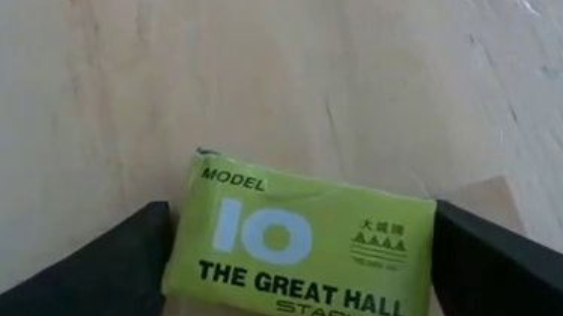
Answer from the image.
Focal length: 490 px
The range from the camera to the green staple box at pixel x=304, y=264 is 0.095 m.
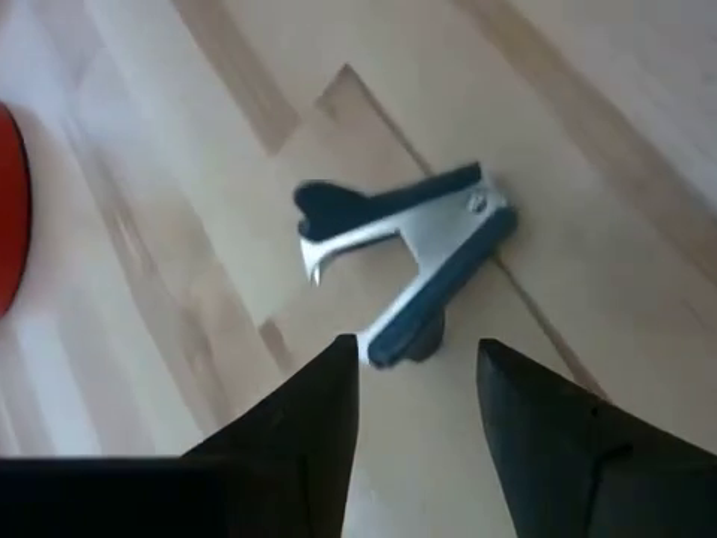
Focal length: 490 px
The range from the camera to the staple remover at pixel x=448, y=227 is 0.132 m.
